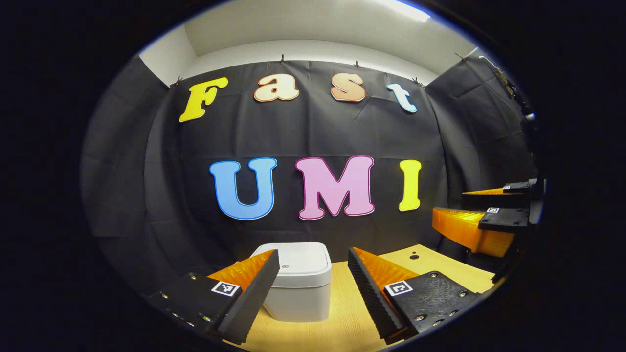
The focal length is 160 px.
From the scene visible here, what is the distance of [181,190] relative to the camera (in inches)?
24.83

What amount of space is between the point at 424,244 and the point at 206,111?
162.0 centimetres

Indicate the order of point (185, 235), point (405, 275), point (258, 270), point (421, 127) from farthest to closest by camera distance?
1. point (421, 127)
2. point (185, 235)
3. point (258, 270)
4. point (405, 275)

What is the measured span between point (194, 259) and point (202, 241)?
0.623ft

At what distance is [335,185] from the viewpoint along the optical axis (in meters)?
0.69

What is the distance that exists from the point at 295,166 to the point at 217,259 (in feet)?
2.51

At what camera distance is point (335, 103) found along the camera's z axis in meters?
0.72

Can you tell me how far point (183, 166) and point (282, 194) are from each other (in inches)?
23.46

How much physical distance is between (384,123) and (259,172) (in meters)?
0.69

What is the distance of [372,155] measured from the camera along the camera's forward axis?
0.71 metres

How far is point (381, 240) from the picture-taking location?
2.386ft

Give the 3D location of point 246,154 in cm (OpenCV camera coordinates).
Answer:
(-31.0, -13.5, 67.5)

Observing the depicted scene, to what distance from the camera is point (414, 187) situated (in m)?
0.71

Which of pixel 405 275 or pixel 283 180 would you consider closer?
pixel 405 275

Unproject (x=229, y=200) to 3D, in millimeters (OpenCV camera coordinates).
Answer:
(-397, 110, 659)

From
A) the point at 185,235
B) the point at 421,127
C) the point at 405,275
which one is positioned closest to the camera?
the point at 405,275

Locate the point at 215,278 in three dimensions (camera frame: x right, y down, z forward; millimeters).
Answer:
(-70, 80, 74)

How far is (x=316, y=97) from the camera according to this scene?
2.345 feet

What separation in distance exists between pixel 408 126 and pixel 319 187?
647 mm

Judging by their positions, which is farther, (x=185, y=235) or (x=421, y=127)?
(x=421, y=127)

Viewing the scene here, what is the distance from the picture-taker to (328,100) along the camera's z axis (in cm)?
71.7

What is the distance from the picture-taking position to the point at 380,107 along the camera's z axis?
726mm
